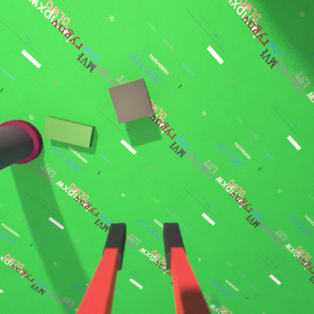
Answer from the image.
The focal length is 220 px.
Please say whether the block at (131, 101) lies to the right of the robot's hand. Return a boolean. false
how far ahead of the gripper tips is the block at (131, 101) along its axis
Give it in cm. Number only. 29.8
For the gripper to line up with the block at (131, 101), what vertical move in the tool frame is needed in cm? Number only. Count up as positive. +6.0
